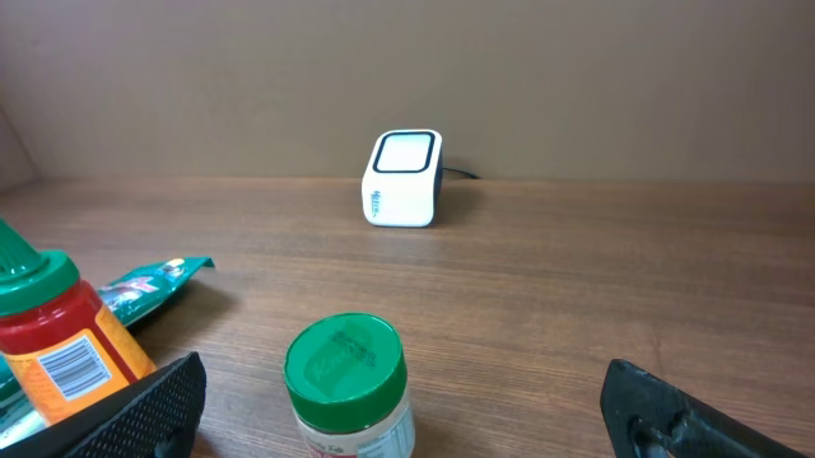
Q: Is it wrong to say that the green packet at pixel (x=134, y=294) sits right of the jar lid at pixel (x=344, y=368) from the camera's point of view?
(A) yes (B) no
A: (A)
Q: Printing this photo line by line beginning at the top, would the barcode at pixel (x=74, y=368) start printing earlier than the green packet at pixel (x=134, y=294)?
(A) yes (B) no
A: (B)
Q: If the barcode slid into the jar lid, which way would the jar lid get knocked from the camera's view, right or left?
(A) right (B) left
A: (A)
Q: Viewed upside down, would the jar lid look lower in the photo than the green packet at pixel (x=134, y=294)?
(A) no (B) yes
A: (A)
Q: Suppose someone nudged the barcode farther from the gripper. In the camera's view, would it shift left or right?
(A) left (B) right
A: (A)
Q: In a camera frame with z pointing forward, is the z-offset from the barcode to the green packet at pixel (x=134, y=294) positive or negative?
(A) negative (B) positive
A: (B)
